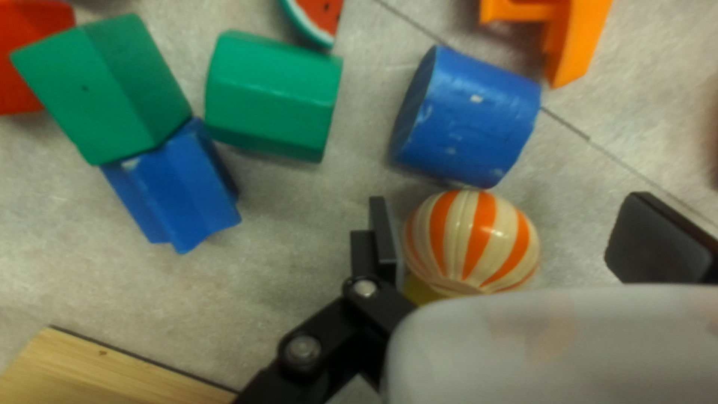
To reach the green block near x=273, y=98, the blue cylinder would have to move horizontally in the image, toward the left.
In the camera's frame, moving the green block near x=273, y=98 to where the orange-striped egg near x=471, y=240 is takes 6.7cm to the right, 4.6cm down and 1.8cm forward.
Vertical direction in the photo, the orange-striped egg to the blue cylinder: up.
